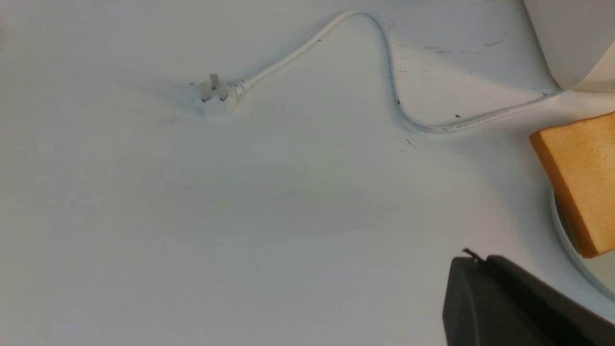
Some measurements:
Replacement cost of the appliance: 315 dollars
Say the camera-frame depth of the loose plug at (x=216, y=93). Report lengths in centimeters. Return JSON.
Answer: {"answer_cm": 41.4}
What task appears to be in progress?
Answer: Possibly preparing toast, though this is not certain.
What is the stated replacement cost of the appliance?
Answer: 315 dollars
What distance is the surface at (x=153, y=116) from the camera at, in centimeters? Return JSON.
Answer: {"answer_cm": 40.7}
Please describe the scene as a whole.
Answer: A mostly bare, pale surface is seen from above, with a white cable and plug lying across its upper part. At the right are part of a white object and a brown, bread-like slice on a round plate. A dark part, probably belonging to the gripper, enters from the lower right.
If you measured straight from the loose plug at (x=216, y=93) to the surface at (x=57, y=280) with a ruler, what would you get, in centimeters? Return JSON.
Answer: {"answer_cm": 20.6}
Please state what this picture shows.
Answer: The picture shows a pale tabletop with an unplugged white power cord, part of a white object, and a slice of bread or toast on a plate, with a dark gripper part at the lower edge.
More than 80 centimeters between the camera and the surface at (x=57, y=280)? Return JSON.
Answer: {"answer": false}
